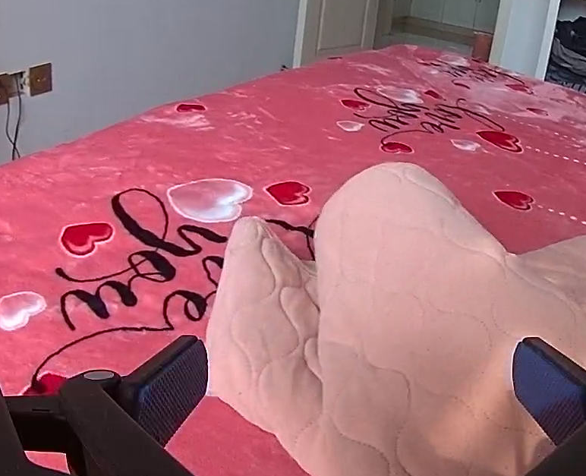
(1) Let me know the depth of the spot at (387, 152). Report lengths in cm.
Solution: 49.7 cm
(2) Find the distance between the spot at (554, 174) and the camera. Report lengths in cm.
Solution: 50.8 cm
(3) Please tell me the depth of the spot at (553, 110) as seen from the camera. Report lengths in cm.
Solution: 80.4 cm
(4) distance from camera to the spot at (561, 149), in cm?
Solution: 59.6 cm
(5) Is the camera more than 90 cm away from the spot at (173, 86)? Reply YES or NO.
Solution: YES
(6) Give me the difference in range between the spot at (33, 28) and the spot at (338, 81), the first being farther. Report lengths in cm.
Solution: 70.2 cm
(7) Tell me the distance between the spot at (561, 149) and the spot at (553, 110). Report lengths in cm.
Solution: 25.0 cm
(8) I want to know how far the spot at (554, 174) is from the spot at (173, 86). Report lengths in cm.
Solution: 171.9 cm
